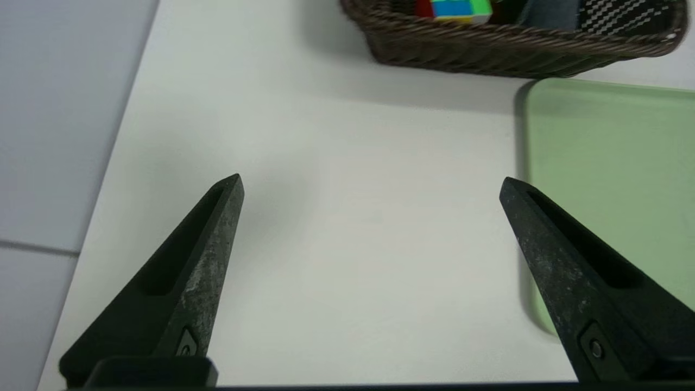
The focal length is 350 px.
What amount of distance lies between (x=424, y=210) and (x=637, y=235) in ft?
0.682

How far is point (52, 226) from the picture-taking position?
30.0 centimetres

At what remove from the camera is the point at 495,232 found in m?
0.340

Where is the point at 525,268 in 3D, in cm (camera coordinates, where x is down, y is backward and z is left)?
(6.7, -33.0, -17.0)

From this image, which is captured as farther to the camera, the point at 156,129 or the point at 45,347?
the point at 156,129

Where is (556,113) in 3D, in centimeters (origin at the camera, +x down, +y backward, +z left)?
(-9.1, -37.5, -22.6)

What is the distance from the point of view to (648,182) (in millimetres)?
352

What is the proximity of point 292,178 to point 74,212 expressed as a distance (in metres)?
0.204

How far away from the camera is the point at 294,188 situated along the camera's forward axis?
0.352m

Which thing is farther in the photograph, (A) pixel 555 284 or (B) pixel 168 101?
(B) pixel 168 101

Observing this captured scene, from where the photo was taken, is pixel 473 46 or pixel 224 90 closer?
pixel 473 46

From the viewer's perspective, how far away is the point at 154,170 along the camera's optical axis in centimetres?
35.7

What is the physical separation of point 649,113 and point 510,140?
0.519 feet

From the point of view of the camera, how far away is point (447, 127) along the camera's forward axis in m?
0.373

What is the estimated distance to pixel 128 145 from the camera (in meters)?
0.365

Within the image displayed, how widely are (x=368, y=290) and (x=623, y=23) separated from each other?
0.354 meters

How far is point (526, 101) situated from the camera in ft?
1.222
